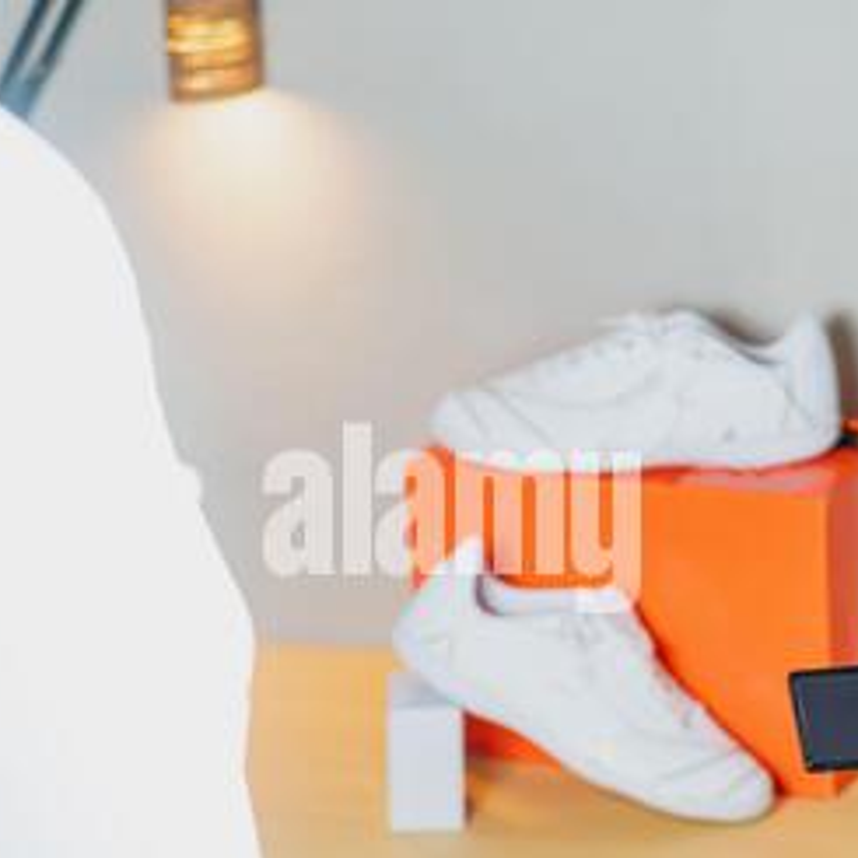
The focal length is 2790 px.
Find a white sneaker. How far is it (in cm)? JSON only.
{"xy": [656, 400], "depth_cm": 204.6}
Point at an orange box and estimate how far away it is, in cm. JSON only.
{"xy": [705, 569], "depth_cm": 200.0}
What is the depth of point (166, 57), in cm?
235.2
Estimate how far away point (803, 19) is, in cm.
212.5
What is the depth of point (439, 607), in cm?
200.4
